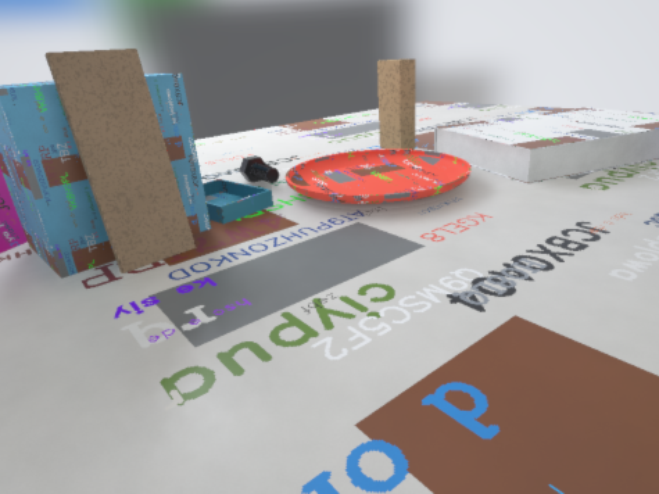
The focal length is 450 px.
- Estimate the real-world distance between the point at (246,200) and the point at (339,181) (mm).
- 108 millimetres
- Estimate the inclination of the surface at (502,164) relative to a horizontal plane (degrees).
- 90°
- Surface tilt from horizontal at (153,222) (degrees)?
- 79°
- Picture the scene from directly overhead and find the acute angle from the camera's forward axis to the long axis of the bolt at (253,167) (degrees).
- 34°
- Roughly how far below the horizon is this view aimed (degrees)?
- 23°
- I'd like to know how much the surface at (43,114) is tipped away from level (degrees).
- 90°
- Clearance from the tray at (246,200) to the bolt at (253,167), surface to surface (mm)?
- 33 millimetres
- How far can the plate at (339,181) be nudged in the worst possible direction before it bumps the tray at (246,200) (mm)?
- 19 millimetres
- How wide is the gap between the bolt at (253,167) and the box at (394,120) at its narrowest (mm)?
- 179 millimetres
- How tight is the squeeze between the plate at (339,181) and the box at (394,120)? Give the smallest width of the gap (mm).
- 58 millimetres
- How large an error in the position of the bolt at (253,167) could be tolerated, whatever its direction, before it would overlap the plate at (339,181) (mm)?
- 11 millimetres
